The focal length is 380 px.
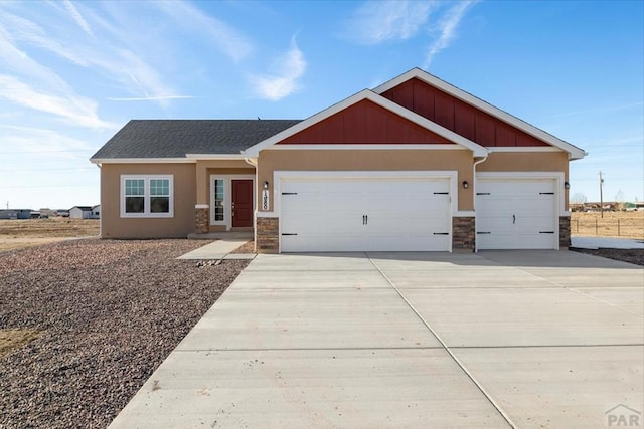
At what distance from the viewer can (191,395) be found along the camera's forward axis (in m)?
3.12

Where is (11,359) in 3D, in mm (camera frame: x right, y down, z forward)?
(-3107, 1450, 3766)

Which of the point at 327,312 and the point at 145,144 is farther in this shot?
the point at 145,144

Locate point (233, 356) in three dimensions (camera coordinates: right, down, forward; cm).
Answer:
(-90, 145, 386)

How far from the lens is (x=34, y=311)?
17.5 ft

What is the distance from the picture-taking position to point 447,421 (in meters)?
2.76

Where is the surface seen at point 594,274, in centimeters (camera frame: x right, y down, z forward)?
(566, 126, 782)

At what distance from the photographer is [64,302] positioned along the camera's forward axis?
228 inches

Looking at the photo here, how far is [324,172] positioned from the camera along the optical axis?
10.7 m

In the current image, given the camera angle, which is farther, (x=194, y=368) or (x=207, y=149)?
(x=207, y=149)

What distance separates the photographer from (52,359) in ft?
12.3

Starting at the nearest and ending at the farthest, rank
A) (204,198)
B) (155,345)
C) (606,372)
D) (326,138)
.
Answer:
(606,372) < (155,345) < (326,138) < (204,198)

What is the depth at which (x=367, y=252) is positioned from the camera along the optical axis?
10773mm

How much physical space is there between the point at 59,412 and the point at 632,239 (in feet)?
64.8

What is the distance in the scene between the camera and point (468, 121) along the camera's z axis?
12.0m

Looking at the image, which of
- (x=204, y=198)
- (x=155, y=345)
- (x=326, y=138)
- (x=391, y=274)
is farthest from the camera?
(x=204, y=198)

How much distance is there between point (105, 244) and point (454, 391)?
13530 mm

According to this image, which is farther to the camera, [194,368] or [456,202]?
[456,202]

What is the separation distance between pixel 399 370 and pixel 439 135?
27.8 ft

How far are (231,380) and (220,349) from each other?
2.34ft

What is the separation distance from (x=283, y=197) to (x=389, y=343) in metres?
7.14

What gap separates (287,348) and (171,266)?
5.61 meters

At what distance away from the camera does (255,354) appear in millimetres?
3908
